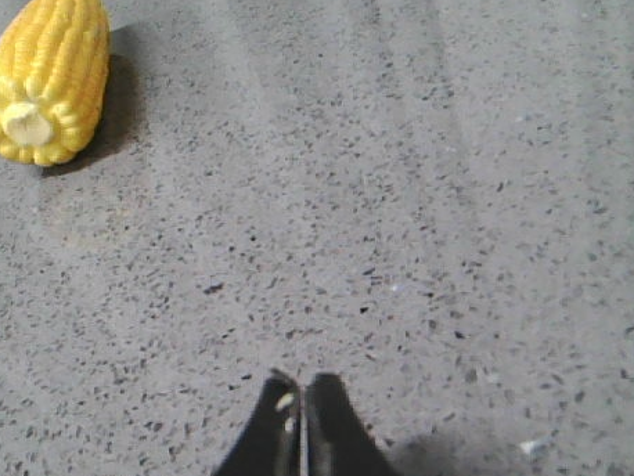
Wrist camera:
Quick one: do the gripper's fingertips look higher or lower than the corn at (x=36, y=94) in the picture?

lower

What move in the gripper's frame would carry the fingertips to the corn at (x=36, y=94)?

left by 10.4 centimetres; up by 2.9 centimetres; forward by 18.0 centimetres

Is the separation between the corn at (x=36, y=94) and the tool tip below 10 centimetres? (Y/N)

N

